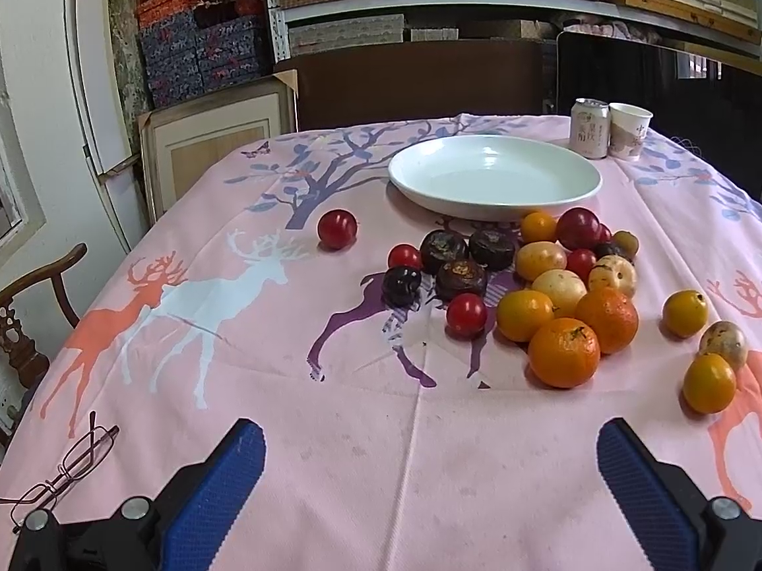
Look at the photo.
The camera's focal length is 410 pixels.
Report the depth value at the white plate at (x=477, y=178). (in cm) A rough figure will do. Around 50 centimeters
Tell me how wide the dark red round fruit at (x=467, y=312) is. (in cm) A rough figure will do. Around 3 centimeters
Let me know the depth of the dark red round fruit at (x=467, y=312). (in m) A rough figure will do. Around 0.28 meters
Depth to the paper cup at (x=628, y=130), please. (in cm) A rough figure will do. Around 54 centimeters
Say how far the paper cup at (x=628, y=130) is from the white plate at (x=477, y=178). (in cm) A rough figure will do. Around 28 centimeters
